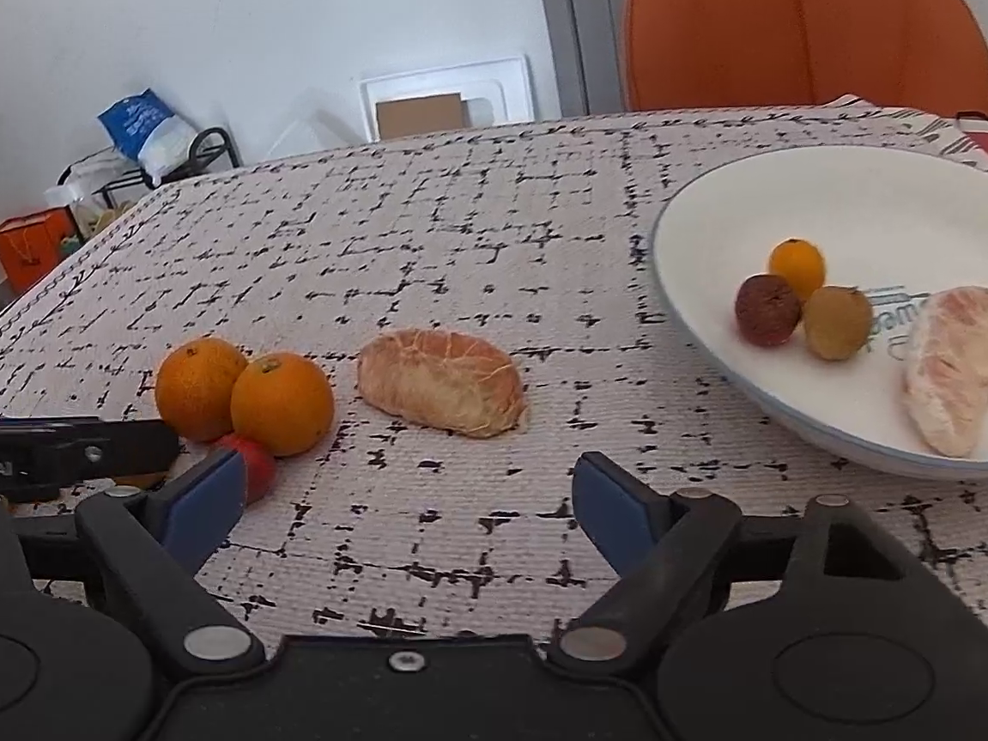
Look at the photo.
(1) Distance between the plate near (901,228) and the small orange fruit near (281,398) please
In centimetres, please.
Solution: 27.9
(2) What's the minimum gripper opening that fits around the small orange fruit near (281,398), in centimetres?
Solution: 3.8
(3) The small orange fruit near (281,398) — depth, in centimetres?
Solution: 21.9
